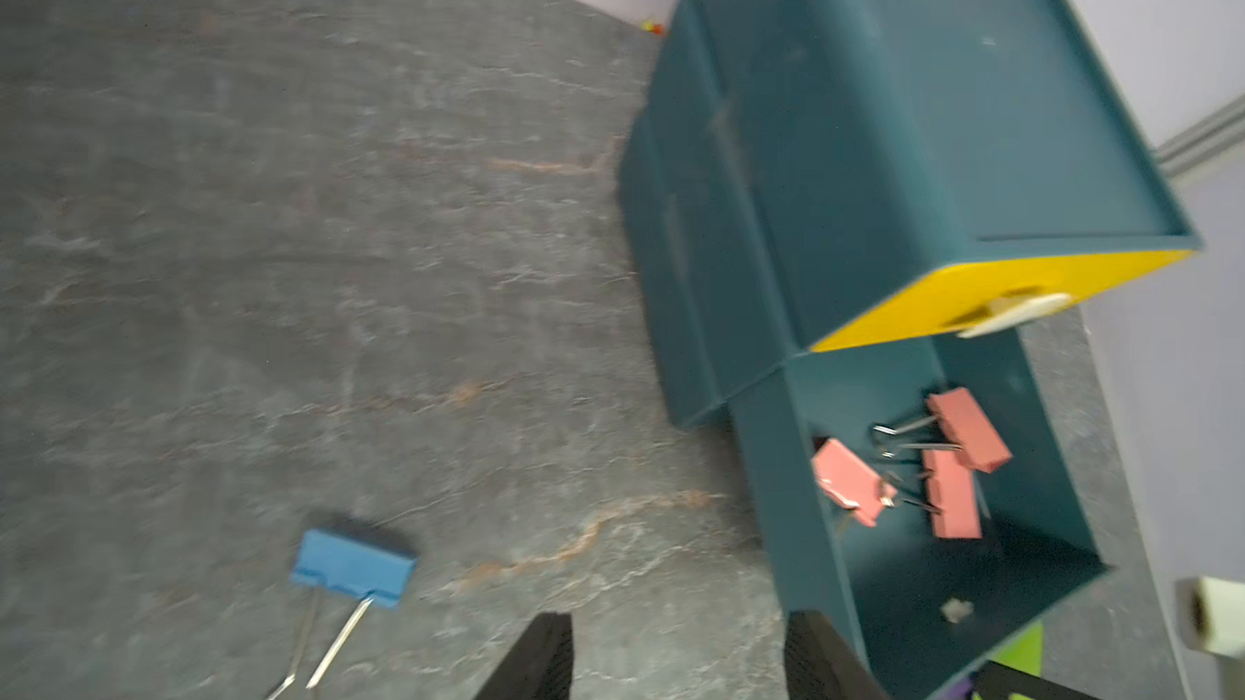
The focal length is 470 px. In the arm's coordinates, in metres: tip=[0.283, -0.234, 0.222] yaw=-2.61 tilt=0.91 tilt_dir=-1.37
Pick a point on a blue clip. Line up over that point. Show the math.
Blue clip: pixel (351, 565)
Spot straight below the gripper: (532, 591)
Error right in the image ≈ -0.092 m
Error up in the image ≈ 0.013 m
Image right, in the arm's axes = (cos(yaw), sin(yaw)) = (cos(-2.61), sin(-2.61)) = (-0.862, -0.507)
Image up, in the arm's axes = (-sin(yaw), cos(yaw)) = (0.507, -0.862)
Move = error right × image right + error up × image up = -0.092 × (-0.862, -0.507) + 0.013 × (0.507, -0.862) = (0.086, 0.035) m
Goal = tip + move = (0.283, -0.234) + (0.086, 0.035) = (0.369, -0.199) m
Length of the move = √(0.086² + 0.035²) = 0.093 m
Lined up already (within 0.02 m)? 0.093 ≥ 0.02, so no
